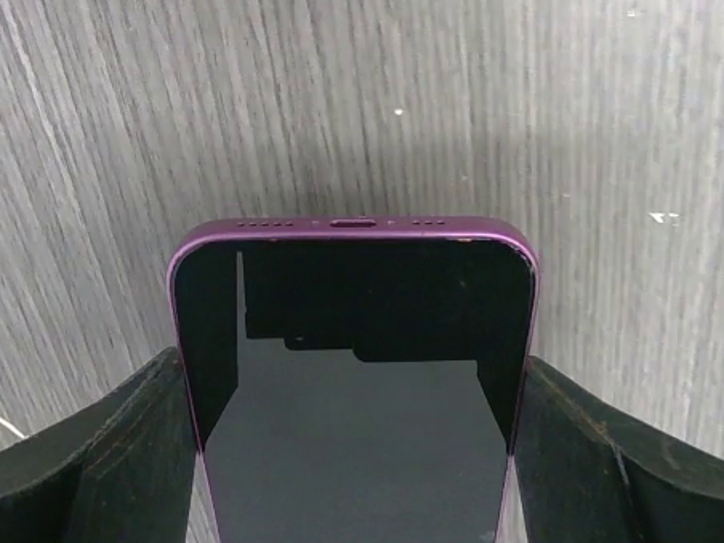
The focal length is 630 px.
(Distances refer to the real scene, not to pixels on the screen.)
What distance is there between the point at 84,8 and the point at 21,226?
5.6 cm

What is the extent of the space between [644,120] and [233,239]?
0.283 feet

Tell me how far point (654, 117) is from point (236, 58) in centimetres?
8.7

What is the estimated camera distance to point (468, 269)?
4.53 inches

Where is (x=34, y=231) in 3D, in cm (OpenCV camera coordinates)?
(-8.0, -1.0, 15.5)

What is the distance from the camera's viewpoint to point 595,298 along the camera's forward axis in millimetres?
146

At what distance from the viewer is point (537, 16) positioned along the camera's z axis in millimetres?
123

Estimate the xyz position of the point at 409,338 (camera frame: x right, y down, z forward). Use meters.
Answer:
(0.009, 0.013, 0.122)

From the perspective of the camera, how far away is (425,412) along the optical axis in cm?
13.2

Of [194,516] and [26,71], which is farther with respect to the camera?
[194,516]

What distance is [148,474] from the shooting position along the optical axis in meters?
0.103

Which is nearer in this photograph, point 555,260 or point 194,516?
point 555,260

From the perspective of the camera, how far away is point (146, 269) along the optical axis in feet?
0.513

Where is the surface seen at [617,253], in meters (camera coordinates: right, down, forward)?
(0.058, -0.004, 0.141)

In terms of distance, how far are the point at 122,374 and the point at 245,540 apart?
5.6 cm

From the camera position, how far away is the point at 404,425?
0.134 meters

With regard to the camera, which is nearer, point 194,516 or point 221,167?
point 221,167

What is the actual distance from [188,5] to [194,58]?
0.010 m

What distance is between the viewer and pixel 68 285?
0.528 feet

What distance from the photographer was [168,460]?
114mm

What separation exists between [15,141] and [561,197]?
0.125m
